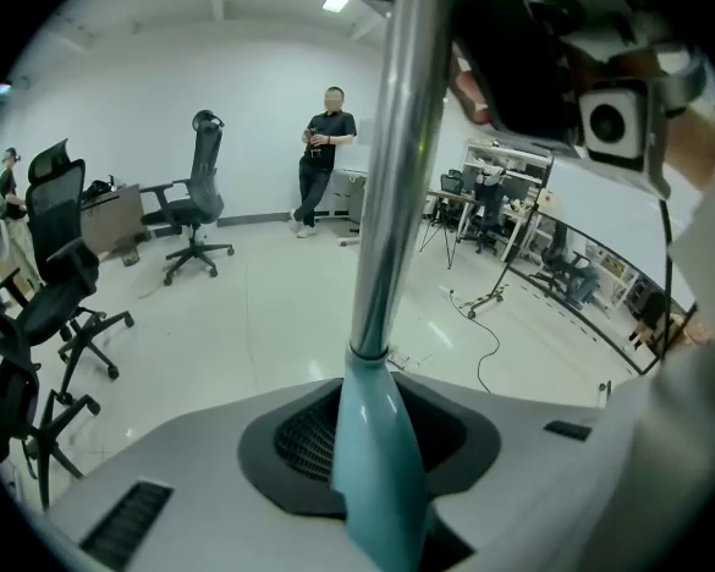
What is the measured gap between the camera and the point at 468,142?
9.530 ft

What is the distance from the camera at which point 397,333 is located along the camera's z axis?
39.98 inches

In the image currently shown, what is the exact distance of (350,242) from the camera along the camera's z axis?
6.417 ft

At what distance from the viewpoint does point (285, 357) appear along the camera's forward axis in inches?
31.56

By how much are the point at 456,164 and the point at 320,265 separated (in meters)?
3.71

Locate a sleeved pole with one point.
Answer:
[394, 219]

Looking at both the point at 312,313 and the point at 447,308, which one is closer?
the point at 312,313

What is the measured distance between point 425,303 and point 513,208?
264.9 cm

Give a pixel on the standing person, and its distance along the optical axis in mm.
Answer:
[324,139], 1379 mm

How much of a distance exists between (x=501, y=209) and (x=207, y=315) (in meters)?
3.37

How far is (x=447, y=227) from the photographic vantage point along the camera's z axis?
335.3cm

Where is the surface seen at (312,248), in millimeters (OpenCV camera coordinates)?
(-448, -369, 1781)

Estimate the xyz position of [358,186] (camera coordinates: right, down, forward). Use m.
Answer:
(0.010, -1.381, 2.365)

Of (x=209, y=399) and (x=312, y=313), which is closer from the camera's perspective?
(x=209, y=399)

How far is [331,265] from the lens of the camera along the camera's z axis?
1550 millimetres

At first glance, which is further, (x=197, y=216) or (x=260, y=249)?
(x=260, y=249)

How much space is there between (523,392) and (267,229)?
9.037 ft

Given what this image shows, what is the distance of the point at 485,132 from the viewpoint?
299.1cm

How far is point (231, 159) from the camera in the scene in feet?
5.45
